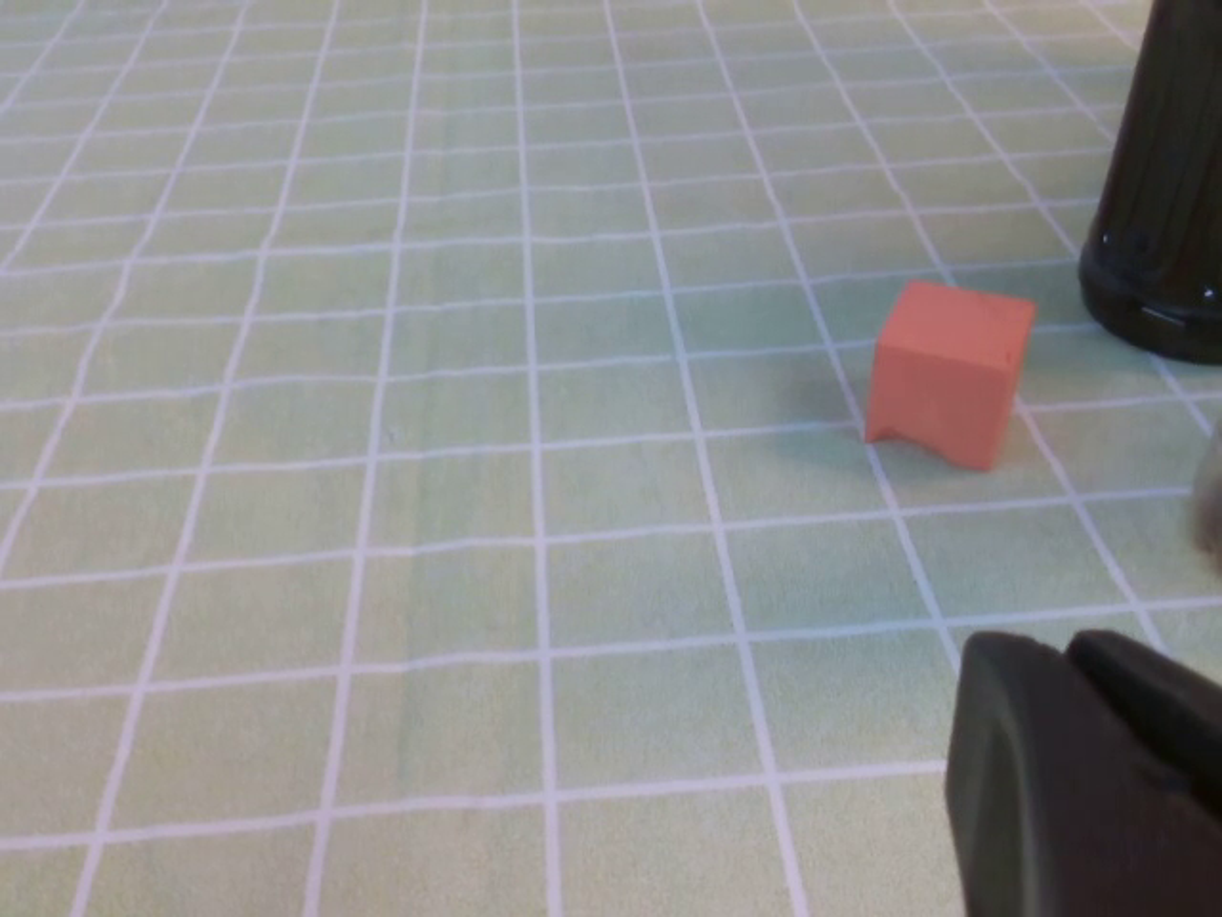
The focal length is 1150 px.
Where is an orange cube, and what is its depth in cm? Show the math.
Position in the image: (949, 373)
Endpoints: (927, 447), (964, 291)
Size in the image = √((964 − 927)² + (447 − 291)²) = 160 px
Physical size ≈ 4.5 cm
Depth = focal length × physical size ÷ size in the image = 1150 × 4.5 ÷ 160 = 32.3 cm
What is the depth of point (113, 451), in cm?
34.5
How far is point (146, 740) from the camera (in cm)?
26.7
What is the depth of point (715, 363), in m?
0.36
